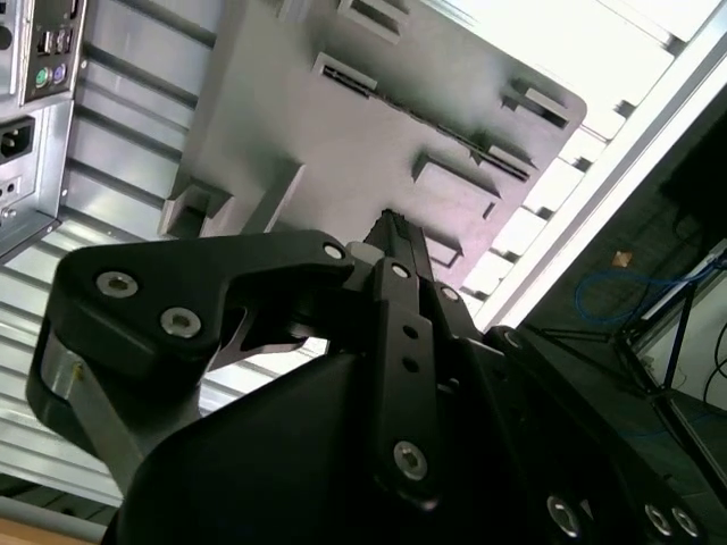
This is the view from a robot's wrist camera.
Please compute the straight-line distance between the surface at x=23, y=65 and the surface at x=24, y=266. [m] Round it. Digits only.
0.20
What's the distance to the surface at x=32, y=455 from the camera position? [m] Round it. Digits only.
0.48
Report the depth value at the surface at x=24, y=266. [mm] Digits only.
358
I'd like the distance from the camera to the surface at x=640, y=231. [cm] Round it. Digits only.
120
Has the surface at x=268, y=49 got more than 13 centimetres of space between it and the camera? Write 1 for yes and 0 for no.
1
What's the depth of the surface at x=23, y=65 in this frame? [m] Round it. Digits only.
0.22
